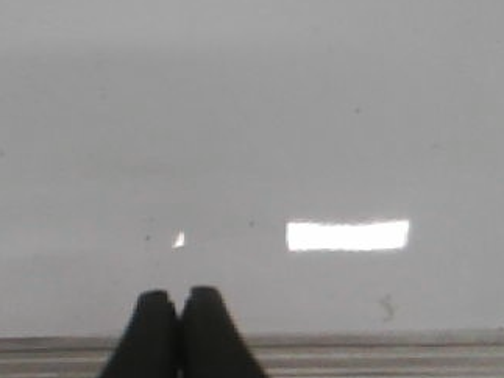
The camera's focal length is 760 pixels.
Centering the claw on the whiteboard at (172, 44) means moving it 0.1 cm to the left and 3.0 cm up.
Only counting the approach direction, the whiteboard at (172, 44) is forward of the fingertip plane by 6.9 cm.
